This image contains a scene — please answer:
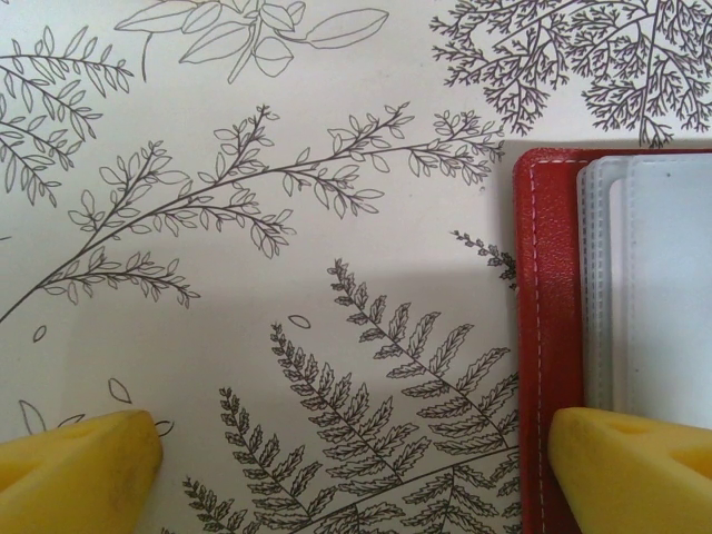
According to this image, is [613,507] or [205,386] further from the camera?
[205,386]

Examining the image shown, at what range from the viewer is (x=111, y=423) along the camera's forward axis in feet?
0.257

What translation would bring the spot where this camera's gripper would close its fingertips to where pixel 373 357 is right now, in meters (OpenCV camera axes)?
(0.001, -0.014, 0.004)

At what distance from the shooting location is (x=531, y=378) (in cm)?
9.4

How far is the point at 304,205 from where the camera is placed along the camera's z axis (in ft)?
0.327

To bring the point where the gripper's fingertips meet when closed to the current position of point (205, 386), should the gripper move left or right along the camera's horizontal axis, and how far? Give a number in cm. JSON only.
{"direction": "left", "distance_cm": 3.6}

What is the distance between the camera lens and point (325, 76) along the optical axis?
102mm

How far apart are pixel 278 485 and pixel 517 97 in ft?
0.345

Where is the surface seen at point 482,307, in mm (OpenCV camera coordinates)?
(28, 9, 99)

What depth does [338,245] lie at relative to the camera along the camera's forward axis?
0.099m

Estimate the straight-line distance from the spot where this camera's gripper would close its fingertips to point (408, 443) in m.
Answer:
0.011

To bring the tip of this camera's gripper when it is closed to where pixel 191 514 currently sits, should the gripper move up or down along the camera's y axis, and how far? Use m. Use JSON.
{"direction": "down", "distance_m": 0.020}

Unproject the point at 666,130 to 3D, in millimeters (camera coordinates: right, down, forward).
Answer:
(74, -33, 103)

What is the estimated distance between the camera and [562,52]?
4.10 inches

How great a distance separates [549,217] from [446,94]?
3.8 centimetres

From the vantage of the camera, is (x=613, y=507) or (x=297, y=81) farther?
(x=297, y=81)

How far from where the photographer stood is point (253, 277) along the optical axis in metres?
0.098

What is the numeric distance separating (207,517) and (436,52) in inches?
4.67

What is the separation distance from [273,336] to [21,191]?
0.219ft

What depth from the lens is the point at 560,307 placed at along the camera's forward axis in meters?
0.094

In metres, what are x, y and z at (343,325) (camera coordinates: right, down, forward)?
(-0.004, 0.013, 0.098)

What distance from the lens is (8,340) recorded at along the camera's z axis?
0.315 ft

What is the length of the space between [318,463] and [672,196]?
0.095 meters

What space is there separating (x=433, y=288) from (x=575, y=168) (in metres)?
0.041
